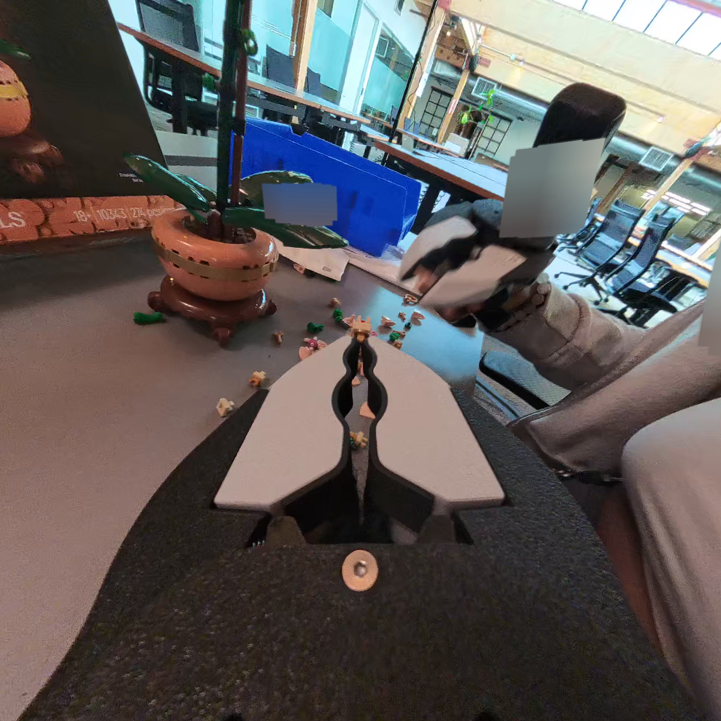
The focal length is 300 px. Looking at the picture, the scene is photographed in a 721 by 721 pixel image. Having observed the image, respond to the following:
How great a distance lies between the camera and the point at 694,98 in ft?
14.638

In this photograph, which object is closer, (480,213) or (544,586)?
(544,586)

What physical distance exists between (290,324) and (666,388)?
355mm

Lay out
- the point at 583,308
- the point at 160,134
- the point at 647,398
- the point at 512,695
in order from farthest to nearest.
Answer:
the point at 160,134, the point at 583,308, the point at 647,398, the point at 512,695

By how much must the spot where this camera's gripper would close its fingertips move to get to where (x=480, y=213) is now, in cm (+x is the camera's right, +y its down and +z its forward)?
(9.6, -11.0, 10.0)

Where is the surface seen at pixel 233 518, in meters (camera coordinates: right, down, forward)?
(-0.026, 0.032, 0.061)

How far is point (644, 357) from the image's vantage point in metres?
0.321

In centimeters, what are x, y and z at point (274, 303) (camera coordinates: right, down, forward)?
(-7.8, -5.1, 27.4)

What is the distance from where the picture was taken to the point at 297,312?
0.300 m

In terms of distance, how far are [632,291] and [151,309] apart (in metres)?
3.782

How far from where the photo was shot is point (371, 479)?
0.077 m

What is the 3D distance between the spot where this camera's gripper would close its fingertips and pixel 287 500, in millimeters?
90

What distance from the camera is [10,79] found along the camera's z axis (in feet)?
0.603

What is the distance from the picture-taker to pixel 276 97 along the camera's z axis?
92.76 inches

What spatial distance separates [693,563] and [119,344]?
36.8 centimetres

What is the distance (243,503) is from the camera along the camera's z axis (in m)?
0.064

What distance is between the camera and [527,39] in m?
4.864

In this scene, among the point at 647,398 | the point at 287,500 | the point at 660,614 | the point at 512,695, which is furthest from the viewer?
the point at 647,398

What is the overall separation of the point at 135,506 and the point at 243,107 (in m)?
0.219

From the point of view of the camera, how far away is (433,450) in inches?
2.94

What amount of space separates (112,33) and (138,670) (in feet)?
1.221

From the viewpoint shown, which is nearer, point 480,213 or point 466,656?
point 466,656

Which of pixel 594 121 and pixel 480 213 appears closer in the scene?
pixel 594 121

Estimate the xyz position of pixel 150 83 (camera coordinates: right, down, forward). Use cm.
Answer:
(-154.4, -203.1, 221.8)

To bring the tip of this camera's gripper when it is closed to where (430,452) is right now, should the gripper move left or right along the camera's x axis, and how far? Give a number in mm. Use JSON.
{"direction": "right", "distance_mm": 17}

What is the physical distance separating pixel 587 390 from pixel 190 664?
1.382 ft

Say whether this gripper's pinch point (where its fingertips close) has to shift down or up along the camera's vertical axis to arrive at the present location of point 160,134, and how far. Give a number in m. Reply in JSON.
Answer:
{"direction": "up", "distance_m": 0.448}
